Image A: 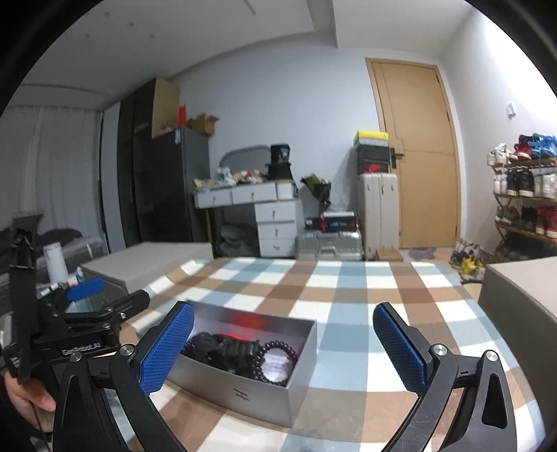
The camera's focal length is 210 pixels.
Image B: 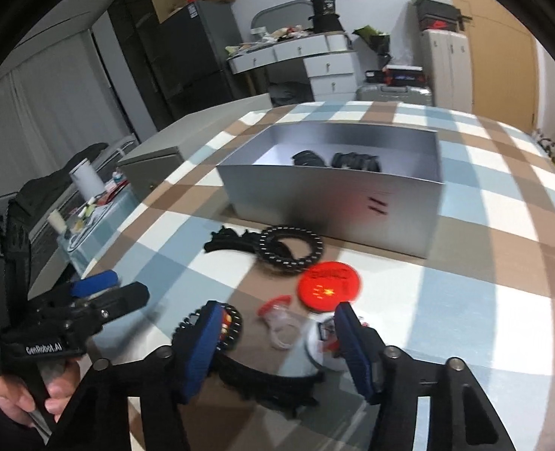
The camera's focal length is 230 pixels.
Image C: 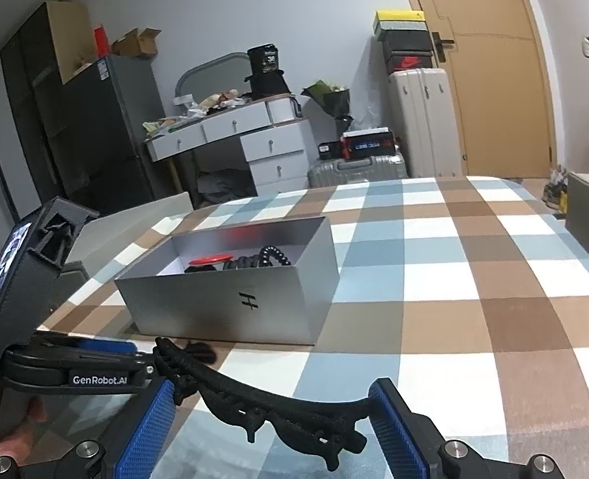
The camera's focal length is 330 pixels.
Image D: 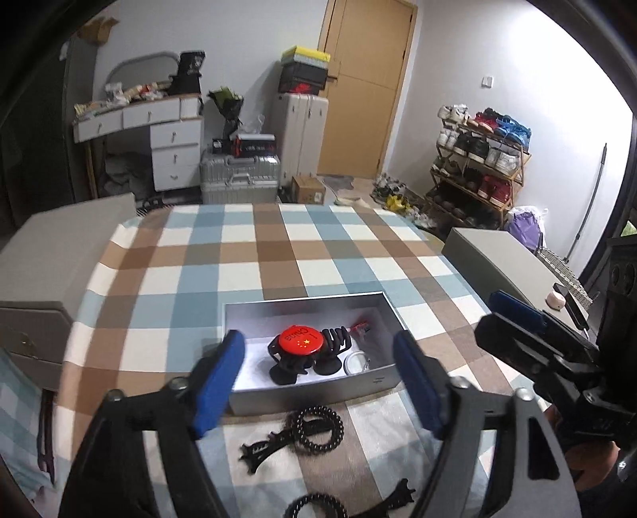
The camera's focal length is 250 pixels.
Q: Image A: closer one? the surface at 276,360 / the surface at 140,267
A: the surface at 276,360
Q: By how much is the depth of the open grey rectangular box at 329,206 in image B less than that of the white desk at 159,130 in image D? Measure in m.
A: 0.92 m
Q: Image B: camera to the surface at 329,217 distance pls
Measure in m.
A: 0.17 m
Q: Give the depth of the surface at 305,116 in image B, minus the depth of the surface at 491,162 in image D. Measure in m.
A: -0.62 m
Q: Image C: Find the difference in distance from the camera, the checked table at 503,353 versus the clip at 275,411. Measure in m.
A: 0.07 m
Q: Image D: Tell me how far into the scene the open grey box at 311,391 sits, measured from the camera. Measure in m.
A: 0.19 m
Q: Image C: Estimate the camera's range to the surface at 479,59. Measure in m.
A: 1.70 m
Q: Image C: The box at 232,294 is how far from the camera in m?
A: 0.23 m
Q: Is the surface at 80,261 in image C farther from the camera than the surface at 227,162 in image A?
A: no
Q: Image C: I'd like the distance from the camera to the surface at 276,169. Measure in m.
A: 1.83 m
